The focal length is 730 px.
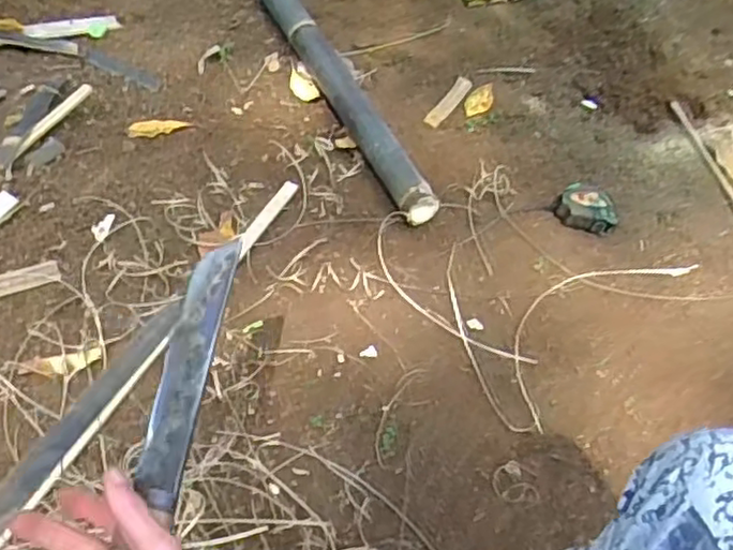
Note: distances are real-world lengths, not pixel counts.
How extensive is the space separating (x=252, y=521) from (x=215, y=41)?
3.090ft

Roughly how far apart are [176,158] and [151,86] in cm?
19.6

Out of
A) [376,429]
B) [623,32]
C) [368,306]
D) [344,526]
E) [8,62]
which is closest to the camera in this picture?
[344,526]

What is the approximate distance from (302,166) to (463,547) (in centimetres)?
63.1

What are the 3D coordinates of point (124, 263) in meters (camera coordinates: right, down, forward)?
(-0.332, -0.016, 0.982)

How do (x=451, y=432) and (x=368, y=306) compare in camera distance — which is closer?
(x=451, y=432)

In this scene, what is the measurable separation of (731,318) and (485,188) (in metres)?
0.394

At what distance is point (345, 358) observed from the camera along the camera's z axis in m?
0.957

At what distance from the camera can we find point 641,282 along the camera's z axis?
1.085 meters

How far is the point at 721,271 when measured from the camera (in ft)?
3.791

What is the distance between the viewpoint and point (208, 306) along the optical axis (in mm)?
564

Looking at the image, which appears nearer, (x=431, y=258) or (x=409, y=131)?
(x=431, y=258)

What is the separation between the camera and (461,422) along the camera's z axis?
0.907m

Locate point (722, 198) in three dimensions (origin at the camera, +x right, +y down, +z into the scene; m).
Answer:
(0.577, -0.124, 1.239)

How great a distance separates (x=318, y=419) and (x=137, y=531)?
0.486 m

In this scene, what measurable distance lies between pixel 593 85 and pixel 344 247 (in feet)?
2.154

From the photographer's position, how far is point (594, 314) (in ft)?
3.426

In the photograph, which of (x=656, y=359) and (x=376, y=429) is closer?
(x=376, y=429)

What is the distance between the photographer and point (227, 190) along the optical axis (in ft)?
3.617

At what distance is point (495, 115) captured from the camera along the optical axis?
1.324 meters

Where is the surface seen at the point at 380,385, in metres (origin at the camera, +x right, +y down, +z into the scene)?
(0.018, 0.141, 0.936)

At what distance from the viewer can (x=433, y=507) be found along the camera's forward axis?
839mm

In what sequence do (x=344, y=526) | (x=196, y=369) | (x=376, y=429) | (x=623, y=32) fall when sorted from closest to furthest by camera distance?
1. (x=196, y=369)
2. (x=344, y=526)
3. (x=376, y=429)
4. (x=623, y=32)
